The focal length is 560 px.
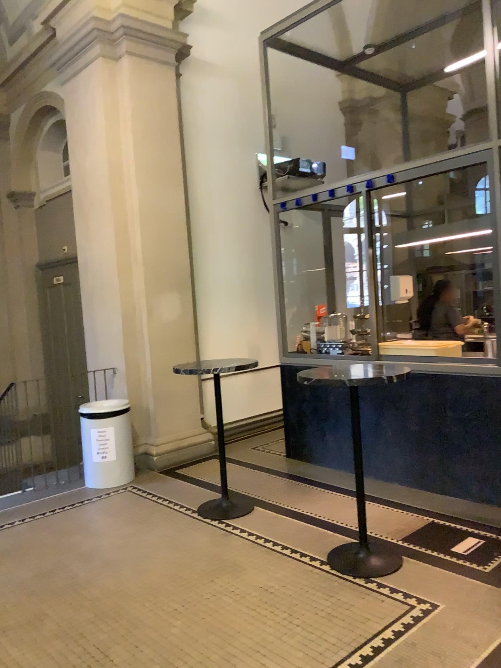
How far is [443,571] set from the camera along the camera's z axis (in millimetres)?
3041

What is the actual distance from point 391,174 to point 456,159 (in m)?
0.53

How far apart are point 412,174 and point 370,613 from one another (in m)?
3.01

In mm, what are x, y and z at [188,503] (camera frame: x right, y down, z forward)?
(-477, 1371, 4312)

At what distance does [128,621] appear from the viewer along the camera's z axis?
2773 millimetres

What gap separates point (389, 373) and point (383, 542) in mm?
1482

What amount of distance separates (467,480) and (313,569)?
1.54m

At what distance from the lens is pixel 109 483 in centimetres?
476

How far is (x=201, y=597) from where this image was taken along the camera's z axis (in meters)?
2.94

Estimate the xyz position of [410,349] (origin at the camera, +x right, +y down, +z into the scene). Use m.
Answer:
(1.29, 0.19, 4.49)

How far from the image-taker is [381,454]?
4629mm

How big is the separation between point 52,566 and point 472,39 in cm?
478

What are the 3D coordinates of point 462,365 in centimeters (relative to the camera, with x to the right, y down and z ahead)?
(155, 28, 407)

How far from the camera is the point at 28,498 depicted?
460 cm

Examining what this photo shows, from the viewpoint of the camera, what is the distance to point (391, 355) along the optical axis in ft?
14.8

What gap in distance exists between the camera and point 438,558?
319 centimetres

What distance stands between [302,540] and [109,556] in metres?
1.22

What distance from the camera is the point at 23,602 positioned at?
3.01 m
